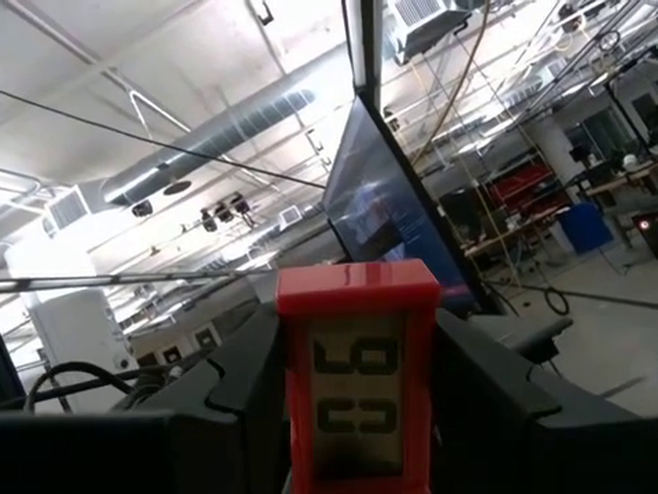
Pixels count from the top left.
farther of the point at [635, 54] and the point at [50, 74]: The point at [635, 54]
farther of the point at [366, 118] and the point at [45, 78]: The point at [45, 78]
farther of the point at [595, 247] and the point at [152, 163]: The point at [595, 247]
